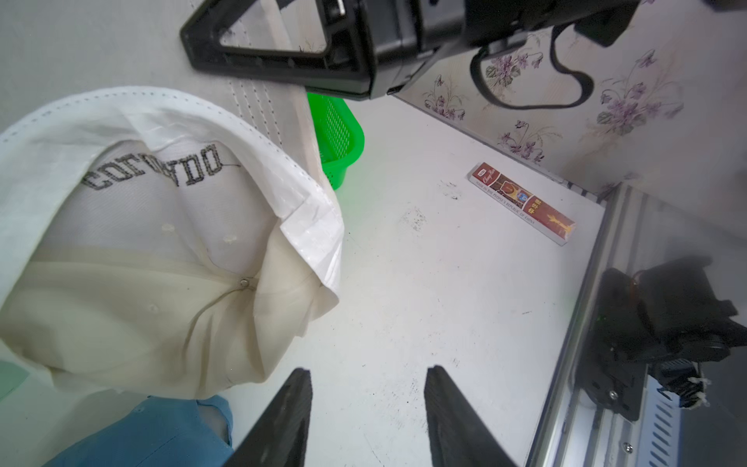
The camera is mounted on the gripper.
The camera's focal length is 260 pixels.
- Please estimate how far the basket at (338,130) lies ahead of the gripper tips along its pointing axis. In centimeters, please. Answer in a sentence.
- For the fingertips to be even with the basket at (338,130), the arm must advance 43.5cm.
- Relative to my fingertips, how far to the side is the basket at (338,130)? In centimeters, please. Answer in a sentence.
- The left-right offset of the basket at (338,130) with respect to the end effector is 5.4cm left.
